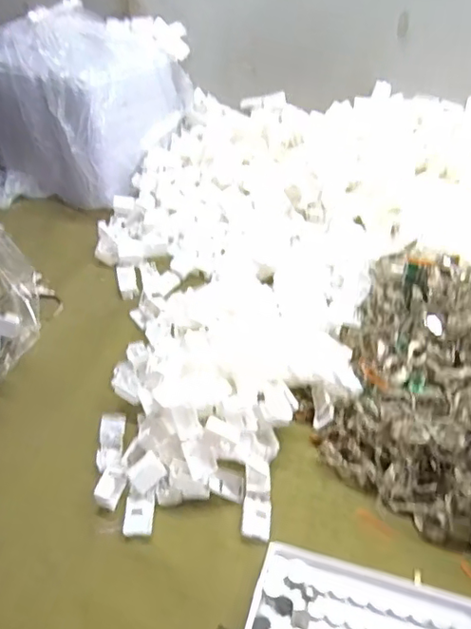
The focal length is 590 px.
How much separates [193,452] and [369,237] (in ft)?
1.09

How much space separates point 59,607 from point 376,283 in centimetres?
36.9

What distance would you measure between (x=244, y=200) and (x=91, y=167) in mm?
178

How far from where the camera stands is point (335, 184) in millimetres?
679

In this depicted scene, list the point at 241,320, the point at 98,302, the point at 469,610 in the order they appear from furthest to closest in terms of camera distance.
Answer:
the point at 98,302, the point at 241,320, the point at 469,610

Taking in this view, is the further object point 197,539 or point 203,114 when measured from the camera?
point 203,114

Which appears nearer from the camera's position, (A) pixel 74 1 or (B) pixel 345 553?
(B) pixel 345 553

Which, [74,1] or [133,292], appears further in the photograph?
[74,1]

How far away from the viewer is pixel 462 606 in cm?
34.7

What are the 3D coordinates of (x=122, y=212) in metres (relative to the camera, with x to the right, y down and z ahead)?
(-0.136, -0.122, 0.711)

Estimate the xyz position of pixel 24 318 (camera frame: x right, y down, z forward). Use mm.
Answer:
(-188, 4, 517)

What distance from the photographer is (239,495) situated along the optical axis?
416mm

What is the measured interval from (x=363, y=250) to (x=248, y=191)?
162 millimetres

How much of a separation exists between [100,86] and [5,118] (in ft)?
0.54

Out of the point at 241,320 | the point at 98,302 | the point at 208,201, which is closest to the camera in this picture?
the point at 241,320

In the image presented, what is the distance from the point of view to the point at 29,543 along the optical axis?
1.278ft

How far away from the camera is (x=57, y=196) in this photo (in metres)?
0.77

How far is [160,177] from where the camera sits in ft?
2.40

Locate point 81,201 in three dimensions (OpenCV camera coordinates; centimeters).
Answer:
(-19.9, -14.4, 76.0)

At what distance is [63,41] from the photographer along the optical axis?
66.1 cm

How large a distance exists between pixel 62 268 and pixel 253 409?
1.011 ft

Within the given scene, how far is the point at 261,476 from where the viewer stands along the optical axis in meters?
0.41

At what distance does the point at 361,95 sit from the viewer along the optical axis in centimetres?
70.3
